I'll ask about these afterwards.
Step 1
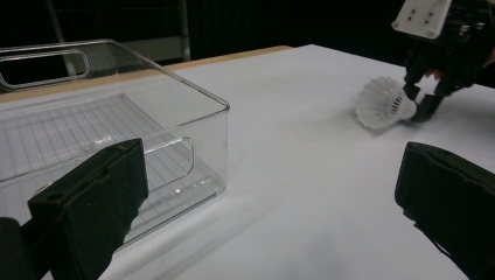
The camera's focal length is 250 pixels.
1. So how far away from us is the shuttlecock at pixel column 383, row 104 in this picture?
about 13.0 inches
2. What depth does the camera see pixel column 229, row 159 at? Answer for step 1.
about 10.0 inches
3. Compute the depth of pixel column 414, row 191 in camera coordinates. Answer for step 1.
about 3.2 inches
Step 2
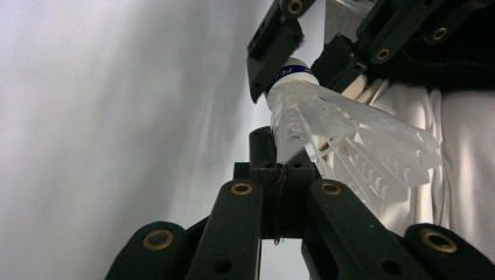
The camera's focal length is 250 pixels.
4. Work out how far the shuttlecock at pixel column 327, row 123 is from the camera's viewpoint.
about 3.3 inches
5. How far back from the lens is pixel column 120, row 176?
about 6.4 inches
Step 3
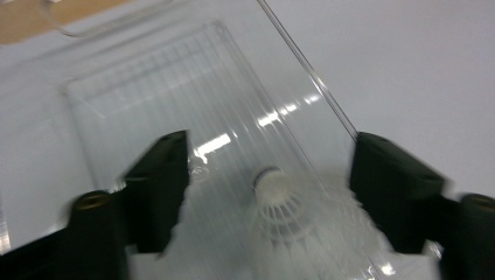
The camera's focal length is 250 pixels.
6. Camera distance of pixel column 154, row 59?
about 8.7 inches
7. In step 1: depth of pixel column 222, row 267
about 6.3 inches
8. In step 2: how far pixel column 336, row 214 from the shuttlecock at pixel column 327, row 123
about 1.2 inches
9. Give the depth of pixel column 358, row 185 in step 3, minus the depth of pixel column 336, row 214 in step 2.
1.2 inches
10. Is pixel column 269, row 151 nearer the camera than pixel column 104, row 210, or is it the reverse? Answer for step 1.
pixel column 104, row 210
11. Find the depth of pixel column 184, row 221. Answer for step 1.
about 7.4 inches
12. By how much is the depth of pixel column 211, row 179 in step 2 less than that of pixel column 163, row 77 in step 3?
1.3 inches
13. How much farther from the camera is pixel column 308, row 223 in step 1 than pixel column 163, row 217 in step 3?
4.7 inches
